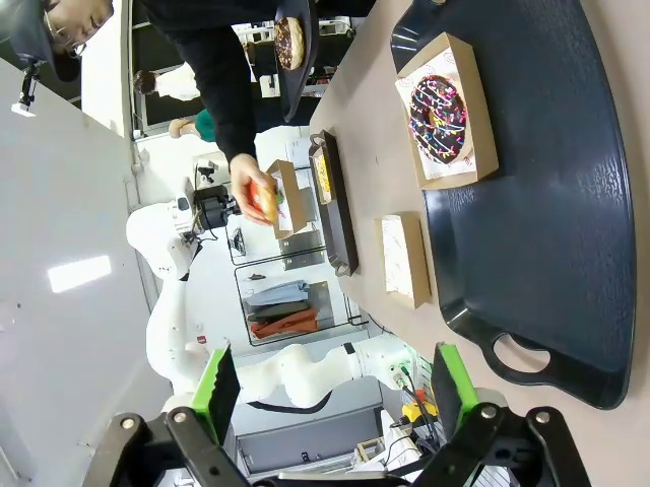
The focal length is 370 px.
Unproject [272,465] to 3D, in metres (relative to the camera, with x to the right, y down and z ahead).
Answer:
(-0.781, 2.908, 4.415)

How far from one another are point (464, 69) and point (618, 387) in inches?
11.56

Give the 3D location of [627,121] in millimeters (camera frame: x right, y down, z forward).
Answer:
(187, -82, 167)

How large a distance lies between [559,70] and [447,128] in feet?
0.427

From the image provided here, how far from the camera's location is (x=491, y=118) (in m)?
0.307

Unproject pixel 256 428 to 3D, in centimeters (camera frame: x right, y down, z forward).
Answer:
(-95.1, 228.6, 433.8)

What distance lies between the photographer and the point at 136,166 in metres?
4.002

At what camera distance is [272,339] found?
4.523 m

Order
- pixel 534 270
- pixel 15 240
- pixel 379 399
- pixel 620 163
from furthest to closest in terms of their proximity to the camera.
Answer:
pixel 379 399, pixel 15 240, pixel 534 270, pixel 620 163

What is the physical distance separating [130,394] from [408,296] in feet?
11.004

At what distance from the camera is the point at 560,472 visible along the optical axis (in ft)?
0.207

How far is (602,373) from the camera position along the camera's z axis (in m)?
0.218

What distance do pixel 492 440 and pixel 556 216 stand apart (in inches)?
9.45

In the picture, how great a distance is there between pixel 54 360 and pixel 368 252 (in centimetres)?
235.1

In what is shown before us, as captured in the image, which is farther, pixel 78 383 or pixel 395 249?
pixel 78 383

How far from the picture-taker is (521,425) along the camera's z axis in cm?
8.6

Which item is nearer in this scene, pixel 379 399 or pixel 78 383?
pixel 78 383

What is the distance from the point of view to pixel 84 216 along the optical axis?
2.745 meters

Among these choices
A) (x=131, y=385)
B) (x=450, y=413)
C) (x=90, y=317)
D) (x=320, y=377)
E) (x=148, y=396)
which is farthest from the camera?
(x=148, y=396)

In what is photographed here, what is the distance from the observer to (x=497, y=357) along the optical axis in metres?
0.339

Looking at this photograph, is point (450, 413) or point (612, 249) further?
point (612, 249)

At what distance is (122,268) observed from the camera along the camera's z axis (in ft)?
11.133
